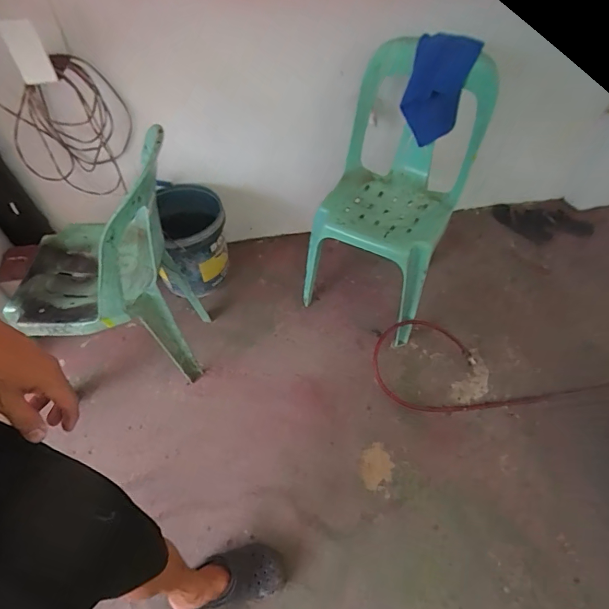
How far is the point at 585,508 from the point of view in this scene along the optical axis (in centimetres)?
118.1

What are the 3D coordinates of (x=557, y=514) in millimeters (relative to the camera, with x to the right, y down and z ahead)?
(710, 590, 1170)

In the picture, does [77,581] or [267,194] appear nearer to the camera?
[77,581]

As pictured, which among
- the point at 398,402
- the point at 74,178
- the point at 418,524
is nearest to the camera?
the point at 418,524

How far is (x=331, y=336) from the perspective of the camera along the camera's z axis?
1497 millimetres

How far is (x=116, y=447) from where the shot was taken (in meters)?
1.28

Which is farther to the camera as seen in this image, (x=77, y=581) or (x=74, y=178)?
(x=74, y=178)

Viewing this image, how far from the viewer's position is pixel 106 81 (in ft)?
4.41

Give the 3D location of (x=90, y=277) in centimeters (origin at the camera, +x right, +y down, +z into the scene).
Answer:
(-61.1, -7.7, 119.2)

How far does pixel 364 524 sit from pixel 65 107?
4.971 feet

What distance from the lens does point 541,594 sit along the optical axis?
1.04m

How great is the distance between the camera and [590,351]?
4.849 ft

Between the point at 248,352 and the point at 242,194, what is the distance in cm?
71.4

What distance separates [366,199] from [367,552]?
1.05 metres

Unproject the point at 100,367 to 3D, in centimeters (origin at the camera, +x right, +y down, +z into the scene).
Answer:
(-73.8, 22.7, 150.5)

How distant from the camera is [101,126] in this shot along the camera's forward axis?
1332 mm

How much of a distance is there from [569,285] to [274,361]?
1244 millimetres

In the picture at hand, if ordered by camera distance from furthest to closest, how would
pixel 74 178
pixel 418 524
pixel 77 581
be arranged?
pixel 74 178 > pixel 418 524 > pixel 77 581

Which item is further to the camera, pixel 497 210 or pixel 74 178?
pixel 497 210

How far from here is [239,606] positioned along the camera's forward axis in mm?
1016

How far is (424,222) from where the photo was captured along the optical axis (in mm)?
1289

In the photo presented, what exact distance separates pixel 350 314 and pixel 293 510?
69.8cm

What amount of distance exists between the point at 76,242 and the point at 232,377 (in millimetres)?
649
